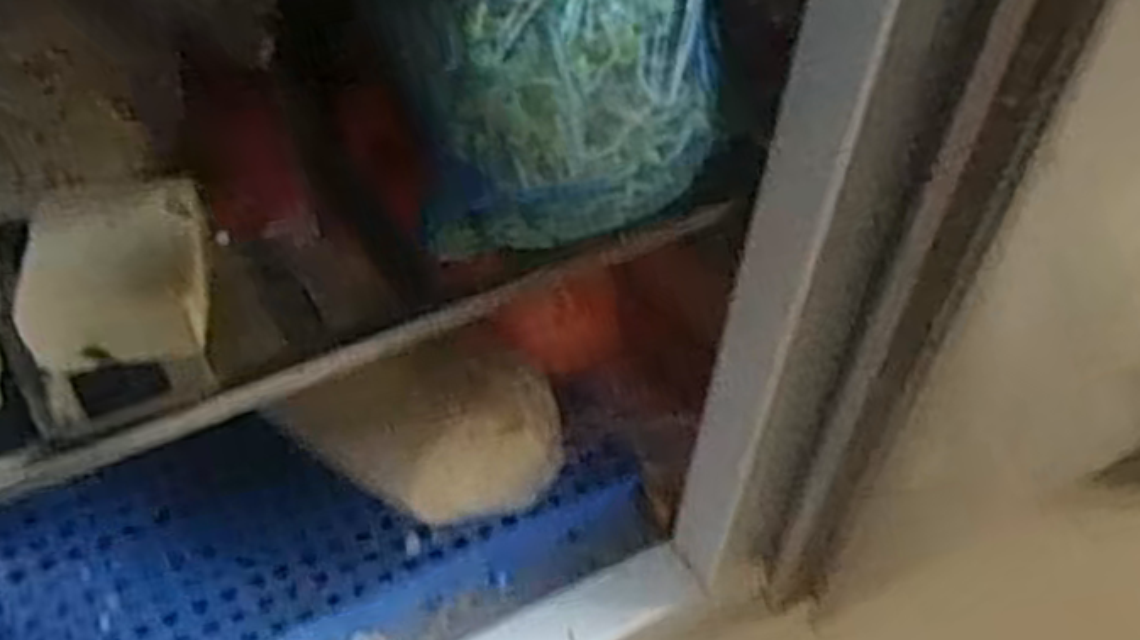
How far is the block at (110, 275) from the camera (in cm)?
56.8
